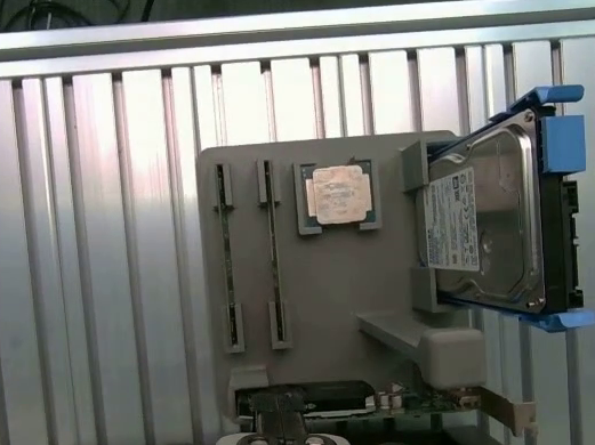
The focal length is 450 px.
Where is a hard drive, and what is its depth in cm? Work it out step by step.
Location: (497, 239)
Edges: (491, 125), (502, 308)
Apparent span = √((502 - 491)² + (308 - 125)²) = 183 px
True span ≈ 10.2 cm
Distance = focal length · true span / apparent span = 450 · 10.2 / 183 = 25.1 cm
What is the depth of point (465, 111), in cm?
36.8
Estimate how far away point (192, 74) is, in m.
0.36
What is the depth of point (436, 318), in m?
0.36
